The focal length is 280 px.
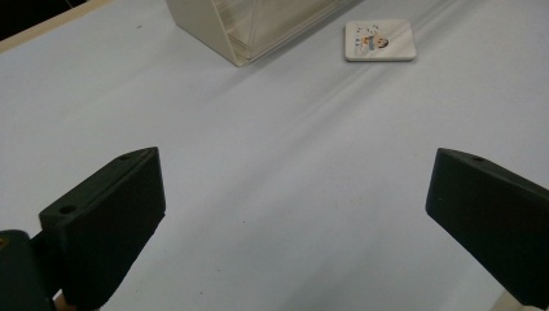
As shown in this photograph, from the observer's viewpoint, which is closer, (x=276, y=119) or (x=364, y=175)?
(x=364, y=175)

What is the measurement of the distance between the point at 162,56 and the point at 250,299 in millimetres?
250

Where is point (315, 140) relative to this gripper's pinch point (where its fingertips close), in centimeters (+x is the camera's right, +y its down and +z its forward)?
(1.9, -1.3, 9.1)

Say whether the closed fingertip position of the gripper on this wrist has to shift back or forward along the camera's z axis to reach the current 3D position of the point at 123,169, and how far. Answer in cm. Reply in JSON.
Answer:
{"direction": "back", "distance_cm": 3.6}

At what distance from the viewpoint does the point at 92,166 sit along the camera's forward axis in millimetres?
218

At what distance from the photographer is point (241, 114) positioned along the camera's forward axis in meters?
0.227

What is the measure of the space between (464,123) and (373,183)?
8.2 centimetres

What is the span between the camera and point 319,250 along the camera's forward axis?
159mm

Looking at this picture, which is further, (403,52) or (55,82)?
(55,82)

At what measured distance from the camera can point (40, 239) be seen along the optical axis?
0.182ft

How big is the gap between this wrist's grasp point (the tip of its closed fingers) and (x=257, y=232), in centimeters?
7.7

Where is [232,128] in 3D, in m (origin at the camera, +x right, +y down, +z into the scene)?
(-0.033, -0.021, 0.219)

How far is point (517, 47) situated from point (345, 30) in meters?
0.142

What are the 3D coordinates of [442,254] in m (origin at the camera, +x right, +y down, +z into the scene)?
(0.090, 0.053, 0.150)

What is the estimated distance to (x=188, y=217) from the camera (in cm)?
18.2

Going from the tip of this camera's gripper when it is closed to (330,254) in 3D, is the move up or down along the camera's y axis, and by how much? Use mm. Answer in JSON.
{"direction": "down", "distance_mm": 53}

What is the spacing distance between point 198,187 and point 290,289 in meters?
0.090

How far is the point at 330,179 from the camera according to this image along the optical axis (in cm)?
18.4

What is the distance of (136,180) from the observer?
77 mm

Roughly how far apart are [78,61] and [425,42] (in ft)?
1.163

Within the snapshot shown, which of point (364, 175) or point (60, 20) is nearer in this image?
point (364, 175)

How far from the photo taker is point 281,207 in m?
0.177

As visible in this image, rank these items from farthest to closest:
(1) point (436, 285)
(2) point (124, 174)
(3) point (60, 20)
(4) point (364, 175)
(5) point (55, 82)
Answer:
1. (3) point (60, 20)
2. (5) point (55, 82)
3. (4) point (364, 175)
4. (1) point (436, 285)
5. (2) point (124, 174)

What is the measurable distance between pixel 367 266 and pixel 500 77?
18.4 centimetres

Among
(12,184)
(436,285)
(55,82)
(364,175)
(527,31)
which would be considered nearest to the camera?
(436,285)

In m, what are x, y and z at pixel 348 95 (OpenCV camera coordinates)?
(0.059, -0.048, 0.224)

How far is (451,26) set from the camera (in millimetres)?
257
